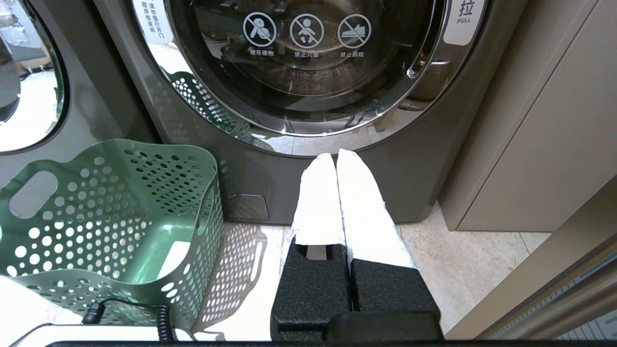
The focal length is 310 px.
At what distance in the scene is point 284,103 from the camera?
22.80 inches

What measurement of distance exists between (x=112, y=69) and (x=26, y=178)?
252 mm

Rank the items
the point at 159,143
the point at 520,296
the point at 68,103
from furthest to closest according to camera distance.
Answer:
the point at 159,143
the point at 68,103
the point at 520,296

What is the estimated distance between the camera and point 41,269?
584 mm

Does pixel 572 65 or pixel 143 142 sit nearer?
pixel 572 65

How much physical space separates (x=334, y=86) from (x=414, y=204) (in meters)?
0.42

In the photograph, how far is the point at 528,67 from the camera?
0.54 metres

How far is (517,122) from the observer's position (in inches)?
23.36

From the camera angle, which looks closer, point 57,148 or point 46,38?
point 46,38

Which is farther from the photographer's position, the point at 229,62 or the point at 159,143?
the point at 159,143

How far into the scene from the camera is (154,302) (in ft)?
1.85

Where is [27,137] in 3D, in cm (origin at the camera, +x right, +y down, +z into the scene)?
(-60.2, -7.5, 66.2)

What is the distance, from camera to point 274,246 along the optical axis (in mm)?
847

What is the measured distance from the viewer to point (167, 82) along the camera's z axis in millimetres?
559

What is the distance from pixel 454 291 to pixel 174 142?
29.35 inches

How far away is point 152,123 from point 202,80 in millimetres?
238

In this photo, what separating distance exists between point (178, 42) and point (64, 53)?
0.23 metres

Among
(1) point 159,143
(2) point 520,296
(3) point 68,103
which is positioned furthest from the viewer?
(1) point 159,143

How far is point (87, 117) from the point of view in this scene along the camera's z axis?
25.28 inches

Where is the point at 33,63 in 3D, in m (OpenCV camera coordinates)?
(-0.484, -0.192, 0.545)

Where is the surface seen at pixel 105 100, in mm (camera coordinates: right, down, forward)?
(-408, -144, 619)

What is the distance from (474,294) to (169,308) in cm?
69.1

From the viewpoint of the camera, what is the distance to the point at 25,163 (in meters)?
0.72
